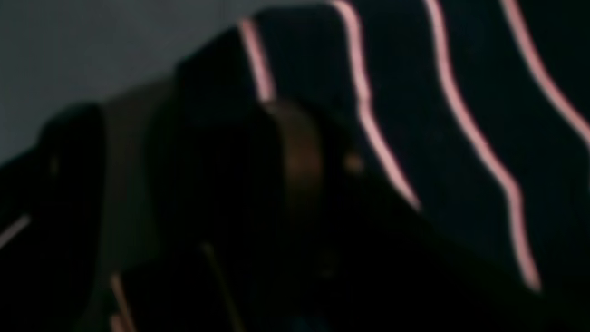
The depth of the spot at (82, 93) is 12.6 centimetres.
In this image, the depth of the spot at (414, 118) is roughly 14.7 centimetres.
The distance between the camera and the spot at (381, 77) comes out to 14.4 centimetres.
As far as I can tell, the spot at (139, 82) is 13.2 centimetres from the camera.
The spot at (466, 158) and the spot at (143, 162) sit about 9.1 centimetres from each other.
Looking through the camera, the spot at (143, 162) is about 13.3 centimetres away.
